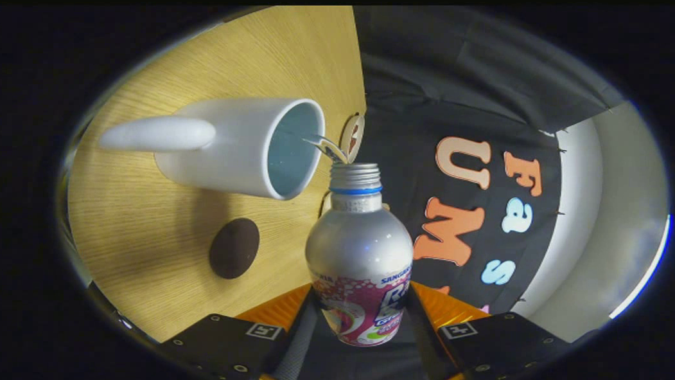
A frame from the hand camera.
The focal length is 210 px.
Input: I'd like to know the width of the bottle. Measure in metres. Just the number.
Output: 0.06
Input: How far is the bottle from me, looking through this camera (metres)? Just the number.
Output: 0.10
